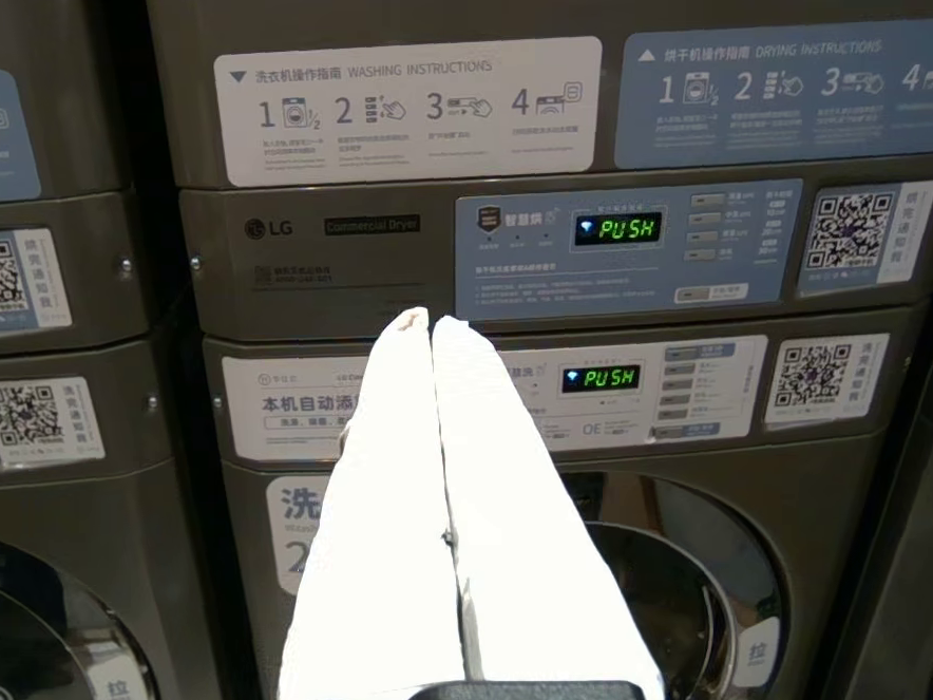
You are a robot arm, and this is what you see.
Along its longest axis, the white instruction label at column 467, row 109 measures 283mm.
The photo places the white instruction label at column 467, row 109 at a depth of 517mm.
